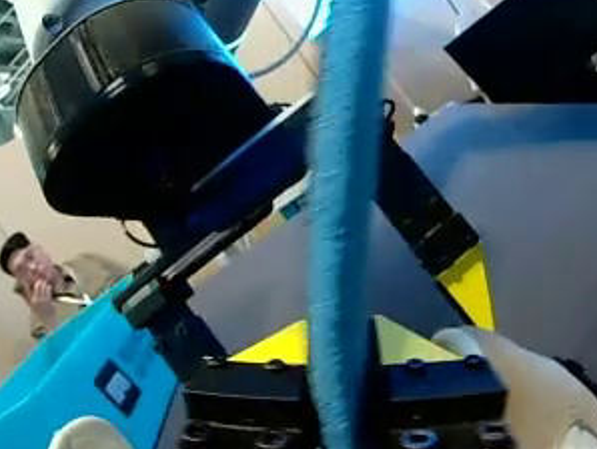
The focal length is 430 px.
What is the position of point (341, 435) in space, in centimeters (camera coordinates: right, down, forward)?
(0.7, 4.4, 7.9)

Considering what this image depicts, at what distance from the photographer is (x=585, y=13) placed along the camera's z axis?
2.026ft

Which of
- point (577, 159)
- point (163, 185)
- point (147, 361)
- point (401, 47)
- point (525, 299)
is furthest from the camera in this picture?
point (401, 47)

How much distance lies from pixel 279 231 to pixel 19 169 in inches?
82.79

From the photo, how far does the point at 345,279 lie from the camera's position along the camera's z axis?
0.235ft

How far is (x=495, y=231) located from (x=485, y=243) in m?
0.017

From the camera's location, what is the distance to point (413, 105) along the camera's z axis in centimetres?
197.6

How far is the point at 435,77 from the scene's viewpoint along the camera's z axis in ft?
6.280

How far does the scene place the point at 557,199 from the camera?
0.327m

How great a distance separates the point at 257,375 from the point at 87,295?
1816 mm

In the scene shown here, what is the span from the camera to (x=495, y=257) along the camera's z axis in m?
0.331

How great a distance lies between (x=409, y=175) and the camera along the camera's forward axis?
14.7 cm

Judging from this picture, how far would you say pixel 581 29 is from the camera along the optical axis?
0.649 meters

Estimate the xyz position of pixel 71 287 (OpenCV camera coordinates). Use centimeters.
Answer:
(-95.2, 29.5, 158.8)

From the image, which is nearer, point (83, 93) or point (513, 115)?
point (83, 93)

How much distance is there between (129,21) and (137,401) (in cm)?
46.2

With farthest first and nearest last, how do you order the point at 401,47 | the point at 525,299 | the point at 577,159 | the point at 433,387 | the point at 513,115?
the point at 401,47, the point at 513,115, the point at 577,159, the point at 525,299, the point at 433,387

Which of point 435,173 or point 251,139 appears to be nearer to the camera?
point 251,139

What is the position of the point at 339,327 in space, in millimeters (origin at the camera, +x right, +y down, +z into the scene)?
(7, 19, 74)

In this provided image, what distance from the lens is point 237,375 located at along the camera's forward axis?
86 mm

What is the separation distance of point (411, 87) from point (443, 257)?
1995mm

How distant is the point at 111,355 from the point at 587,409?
48.4cm
